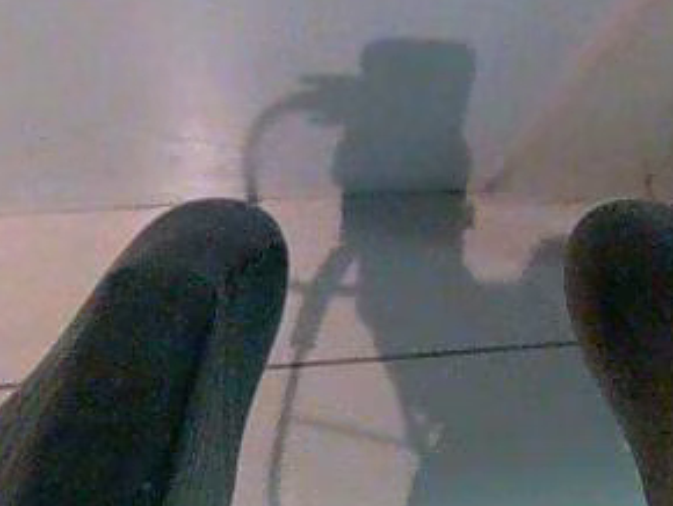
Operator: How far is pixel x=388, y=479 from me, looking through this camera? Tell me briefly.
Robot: The depth is 680 mm.
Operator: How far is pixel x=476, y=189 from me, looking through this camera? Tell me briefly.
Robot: The depth is 696 mm.
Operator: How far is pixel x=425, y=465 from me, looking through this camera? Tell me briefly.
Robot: The depth is 683 mm.
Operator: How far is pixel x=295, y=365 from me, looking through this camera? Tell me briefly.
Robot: The depth is 680 mm.
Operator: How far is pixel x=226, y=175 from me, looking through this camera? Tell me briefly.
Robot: The depth is 656 mm.
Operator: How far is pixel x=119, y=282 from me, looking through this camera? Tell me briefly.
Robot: The depth is 76 mm.
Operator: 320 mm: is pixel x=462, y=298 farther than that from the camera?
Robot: Yes
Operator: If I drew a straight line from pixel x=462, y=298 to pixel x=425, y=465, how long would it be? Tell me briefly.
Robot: Somewhere around 120 mm.
